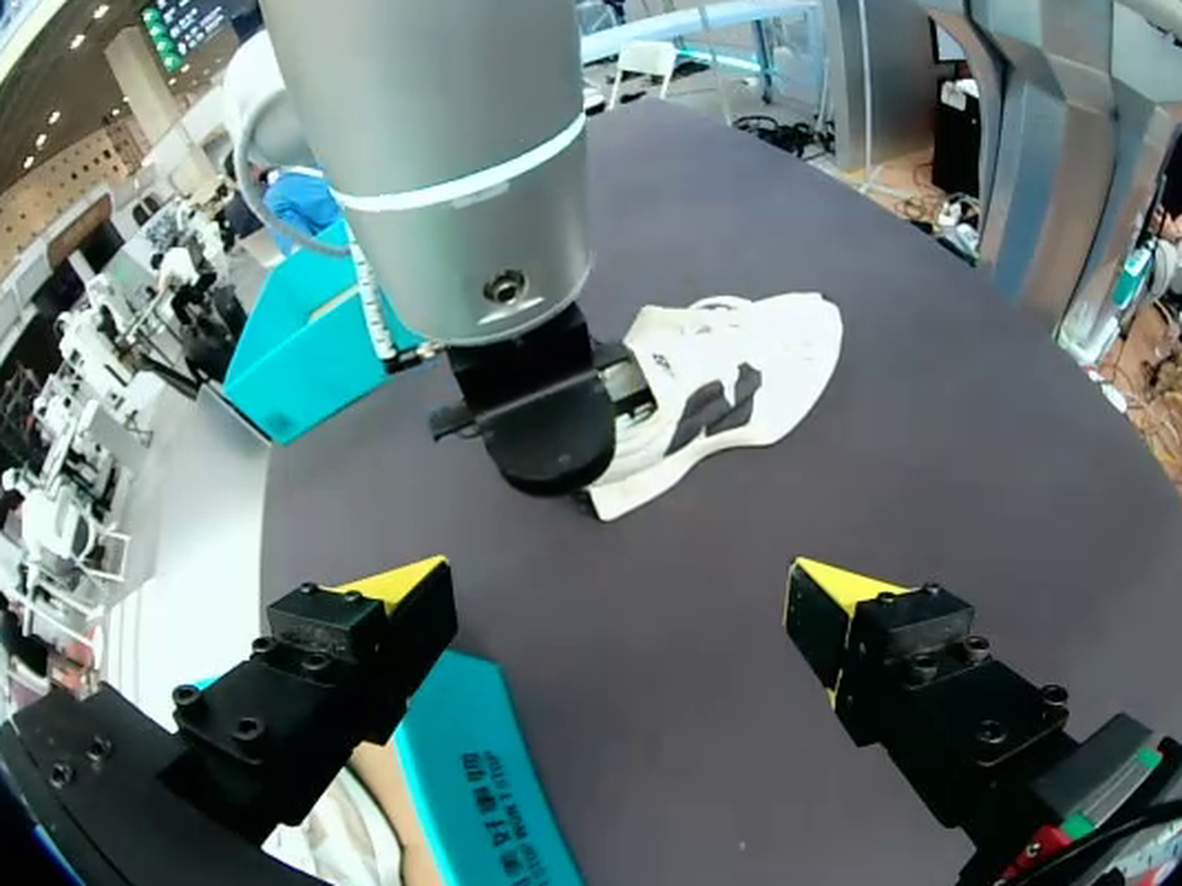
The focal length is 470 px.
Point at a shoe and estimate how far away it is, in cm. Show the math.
Pixel: (732, 367)
Edges: (668, 309), (734, 447)
Size in the image = √((734 - 668)² + (447 - 309)²) = 153 px
Actual size ≈ 12.4 cm
Distance = focal length · actual size / size in the image = 470 · 12.4 / 153 = 38.1 cm
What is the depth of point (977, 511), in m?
0.292
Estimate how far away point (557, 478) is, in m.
0.216
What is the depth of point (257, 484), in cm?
114.7
